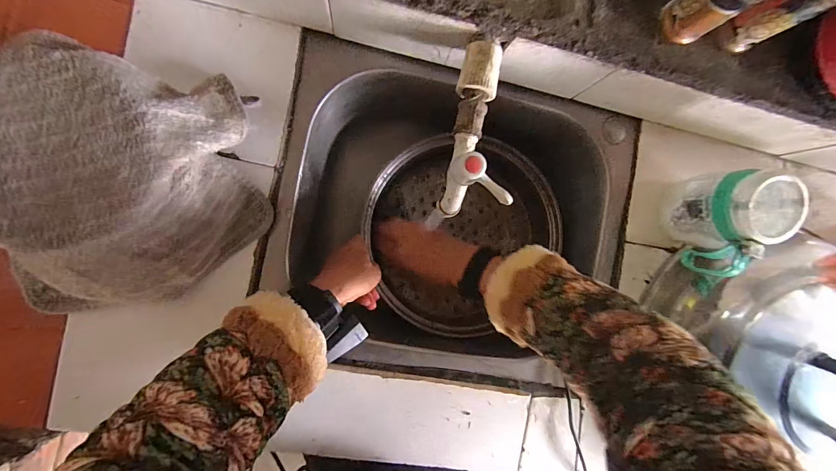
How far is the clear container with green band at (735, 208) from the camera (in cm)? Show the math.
Endpoints: (661, 214), (810, 202)
Real size ≈ 16.7 cm
Size in the image = √((810 − 661)² + (214 − 202)²) = 149 px
Focal length ≈ 360 px
Depth = focal length × real size / size in the image = 360 × 16.7 / 149 = 40.3 cm
